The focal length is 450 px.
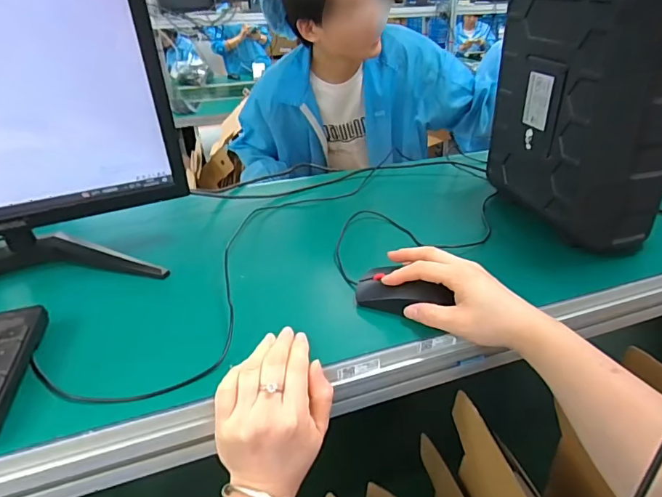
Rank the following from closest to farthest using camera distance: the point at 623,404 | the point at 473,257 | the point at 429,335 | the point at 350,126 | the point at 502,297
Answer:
the point at 623,404, the point at 502,297, the point at 429,335, the point at 473,257, the point at 350,126

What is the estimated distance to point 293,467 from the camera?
36.5 cm

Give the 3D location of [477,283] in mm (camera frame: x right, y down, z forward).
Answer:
(127, 30, 379)

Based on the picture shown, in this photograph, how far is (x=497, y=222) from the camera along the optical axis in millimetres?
628

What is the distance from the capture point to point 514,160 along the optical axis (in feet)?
1.74

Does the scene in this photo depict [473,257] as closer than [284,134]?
Yes

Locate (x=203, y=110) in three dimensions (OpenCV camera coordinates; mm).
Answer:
(-688, -765, 2504)

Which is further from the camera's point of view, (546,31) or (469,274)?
(546,31)

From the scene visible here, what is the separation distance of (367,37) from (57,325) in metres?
0.70

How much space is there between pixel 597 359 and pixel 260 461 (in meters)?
0.27

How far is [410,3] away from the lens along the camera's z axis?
8.122 ft

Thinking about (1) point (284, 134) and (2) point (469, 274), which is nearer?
(2) point (469, 274)

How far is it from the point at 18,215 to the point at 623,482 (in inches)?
23.28

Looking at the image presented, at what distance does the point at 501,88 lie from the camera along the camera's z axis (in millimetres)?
537

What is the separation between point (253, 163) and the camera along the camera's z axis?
115.0cm

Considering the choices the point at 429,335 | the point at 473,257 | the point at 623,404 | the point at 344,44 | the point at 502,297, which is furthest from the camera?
the point at 344,44

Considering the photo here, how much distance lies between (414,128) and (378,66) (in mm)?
166

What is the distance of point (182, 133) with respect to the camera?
270.4 centimetres

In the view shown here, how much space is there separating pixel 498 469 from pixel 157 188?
455 millimetres

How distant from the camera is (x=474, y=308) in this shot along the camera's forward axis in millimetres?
374

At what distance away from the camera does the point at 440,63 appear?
950mm

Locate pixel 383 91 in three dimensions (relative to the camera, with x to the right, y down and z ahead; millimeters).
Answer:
(120, -354, 985)

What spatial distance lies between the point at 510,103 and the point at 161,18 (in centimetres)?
246.5
